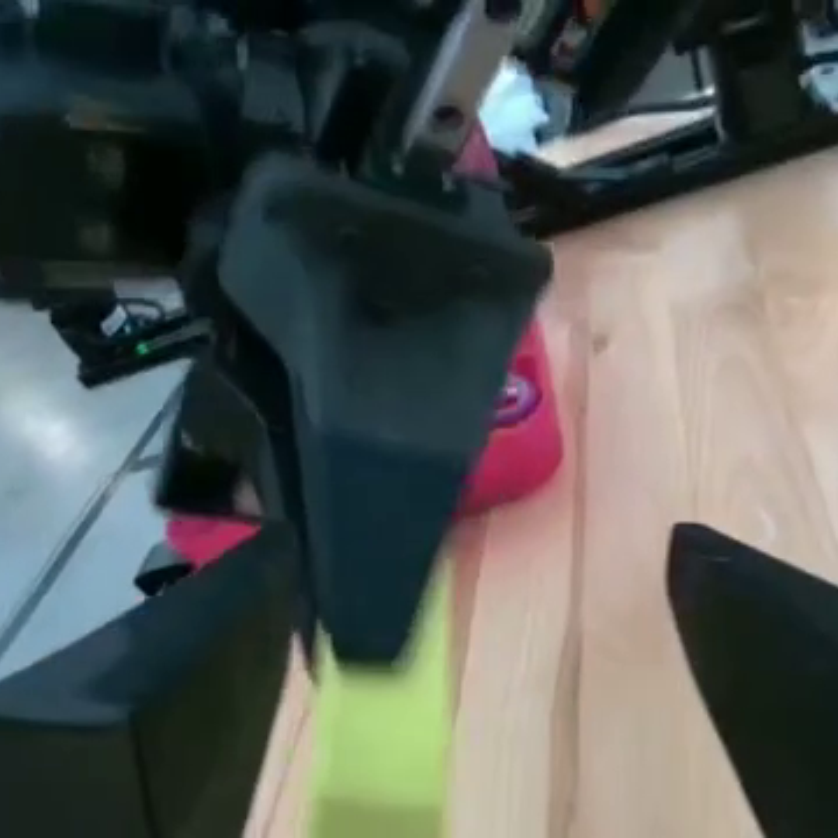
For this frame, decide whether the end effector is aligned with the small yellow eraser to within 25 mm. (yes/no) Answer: no
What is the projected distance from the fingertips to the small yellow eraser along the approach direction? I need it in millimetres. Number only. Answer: 15
